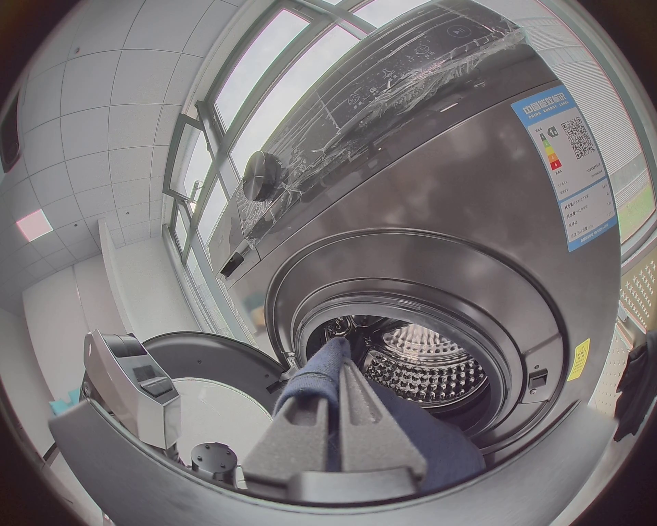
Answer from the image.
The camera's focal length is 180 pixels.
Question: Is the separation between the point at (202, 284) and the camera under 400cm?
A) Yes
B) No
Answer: A

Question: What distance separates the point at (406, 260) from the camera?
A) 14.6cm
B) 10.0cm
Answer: A

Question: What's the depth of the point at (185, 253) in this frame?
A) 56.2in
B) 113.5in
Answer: B

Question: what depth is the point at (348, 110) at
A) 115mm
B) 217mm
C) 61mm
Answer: A

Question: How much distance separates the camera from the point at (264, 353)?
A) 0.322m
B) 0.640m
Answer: A

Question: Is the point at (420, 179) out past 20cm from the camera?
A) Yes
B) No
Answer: B

